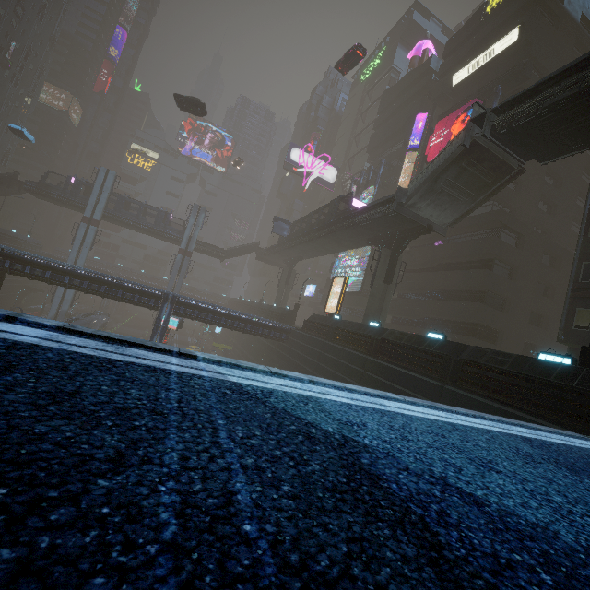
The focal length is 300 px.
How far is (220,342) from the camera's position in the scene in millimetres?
66938

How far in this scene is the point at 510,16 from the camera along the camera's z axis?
3139cm

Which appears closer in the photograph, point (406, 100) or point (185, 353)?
point (185, 353)

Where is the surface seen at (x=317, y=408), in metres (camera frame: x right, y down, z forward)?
(0.23, 1.15, 2.97)

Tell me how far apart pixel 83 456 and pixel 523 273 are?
34.0m

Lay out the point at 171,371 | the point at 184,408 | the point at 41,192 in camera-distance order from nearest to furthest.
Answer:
the point at 184,408, the point at 171,371, the point at 41,192

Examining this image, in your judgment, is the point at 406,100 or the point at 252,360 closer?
the point at 252,360

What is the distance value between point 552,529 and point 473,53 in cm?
5000

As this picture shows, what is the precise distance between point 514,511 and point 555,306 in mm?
36390

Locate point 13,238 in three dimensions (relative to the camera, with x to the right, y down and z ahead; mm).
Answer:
(-48182, -9699, 50469)

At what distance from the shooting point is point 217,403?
2.31 m

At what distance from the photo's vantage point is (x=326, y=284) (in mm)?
51656

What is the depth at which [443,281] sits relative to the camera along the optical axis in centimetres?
2898

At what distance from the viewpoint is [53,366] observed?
211 centimetres

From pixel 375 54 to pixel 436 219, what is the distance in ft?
247

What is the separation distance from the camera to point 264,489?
1367mm

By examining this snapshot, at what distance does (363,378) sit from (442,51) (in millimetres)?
81641

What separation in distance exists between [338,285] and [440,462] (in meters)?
45.2

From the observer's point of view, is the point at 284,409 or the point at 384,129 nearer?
the point at 284,409

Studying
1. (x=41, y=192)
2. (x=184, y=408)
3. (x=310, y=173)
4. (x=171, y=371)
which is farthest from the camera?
(x=310, y=173)

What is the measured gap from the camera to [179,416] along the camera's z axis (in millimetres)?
1888

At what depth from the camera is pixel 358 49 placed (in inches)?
1277

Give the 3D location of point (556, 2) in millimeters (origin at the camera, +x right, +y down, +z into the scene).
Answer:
(26620, -29812, 30047)
